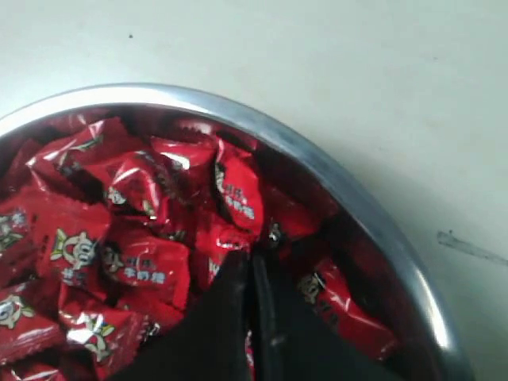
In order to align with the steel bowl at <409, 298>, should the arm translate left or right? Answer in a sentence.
To bring the tool in line with the steel bowl at <409, 298>, nudge it right.
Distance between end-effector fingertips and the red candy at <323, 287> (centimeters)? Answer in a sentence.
Measured at the fingertips, my distance to the red candy at <323, 287> is 2.2 cm.
